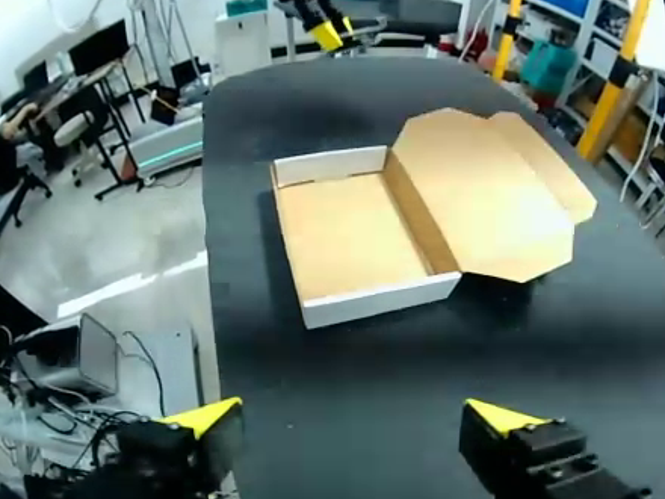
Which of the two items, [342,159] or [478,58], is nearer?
[342,159]

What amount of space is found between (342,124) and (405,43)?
132.36 inches

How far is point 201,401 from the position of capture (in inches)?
34.00

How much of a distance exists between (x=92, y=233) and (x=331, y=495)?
1.856 meters

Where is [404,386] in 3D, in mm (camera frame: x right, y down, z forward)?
(61, 116, 248)

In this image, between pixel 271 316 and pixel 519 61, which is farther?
pixel 519 61

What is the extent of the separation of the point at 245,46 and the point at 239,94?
232.9 centimetres

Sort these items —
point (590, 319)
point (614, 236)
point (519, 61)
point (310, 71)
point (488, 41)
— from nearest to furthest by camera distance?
1. point (590, 319)
2. point (614, 236)
3. point (310, 71)
4. point (519, 61)
5. point (488, 41)

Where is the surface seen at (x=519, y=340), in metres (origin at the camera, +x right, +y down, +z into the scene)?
(0.187, 0.088, 0.268)

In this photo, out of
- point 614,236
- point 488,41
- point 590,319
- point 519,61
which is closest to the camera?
point 590,319

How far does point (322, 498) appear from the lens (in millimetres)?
192

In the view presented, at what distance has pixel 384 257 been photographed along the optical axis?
32.7cm

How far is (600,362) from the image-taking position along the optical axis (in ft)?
0.800

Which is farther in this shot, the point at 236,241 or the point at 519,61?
the point at 519,61

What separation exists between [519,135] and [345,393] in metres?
0.353

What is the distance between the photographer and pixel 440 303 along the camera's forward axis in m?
0.297

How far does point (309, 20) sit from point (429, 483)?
46.8cm

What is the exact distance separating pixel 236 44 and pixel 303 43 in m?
0.768

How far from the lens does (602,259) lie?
1.086 ft

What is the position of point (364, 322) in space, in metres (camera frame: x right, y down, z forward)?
(0.030, 0.067, 0.285)

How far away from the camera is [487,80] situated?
26.84 inches

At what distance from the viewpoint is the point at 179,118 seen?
1452 mm

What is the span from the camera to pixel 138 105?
6.135 ft
